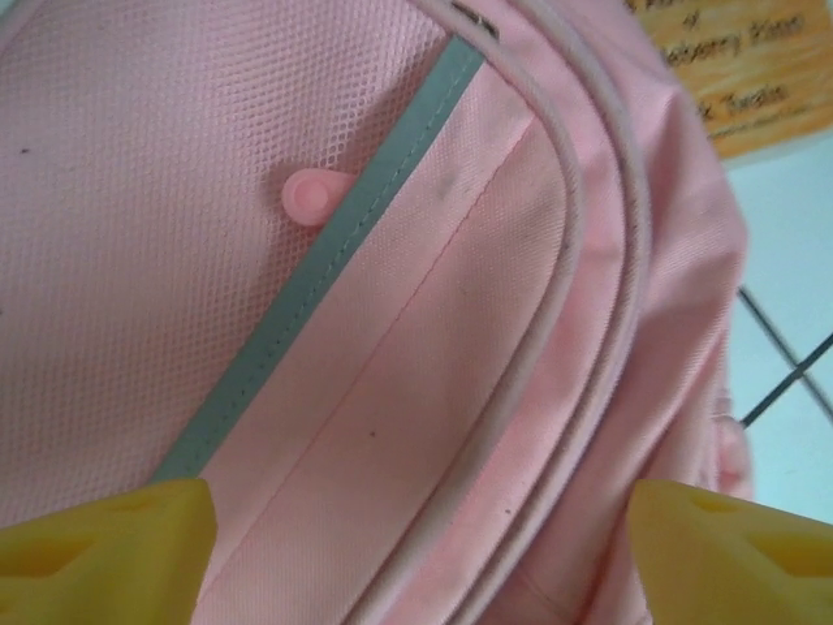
| claw alignment to the grey reflective strip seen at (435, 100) | 0 centimetres right; 6 centimetres up |
| the grey reflective strip ahead of fingertips along the gripper's pointing direction | 6 centimetres |
| distance from fingertips to the pink backpack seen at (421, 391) | 3 centimetres |
